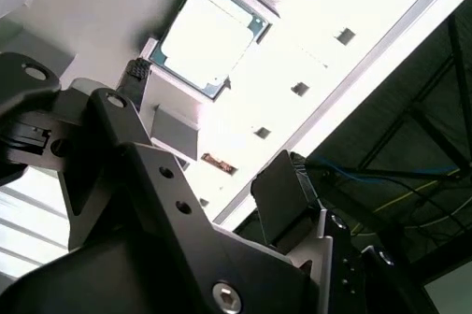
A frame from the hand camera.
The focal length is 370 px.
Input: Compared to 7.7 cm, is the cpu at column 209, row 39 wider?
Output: no
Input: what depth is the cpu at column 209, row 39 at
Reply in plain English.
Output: The cpu at column 209, row 39 appears at a camera distance of 21.1 cm.
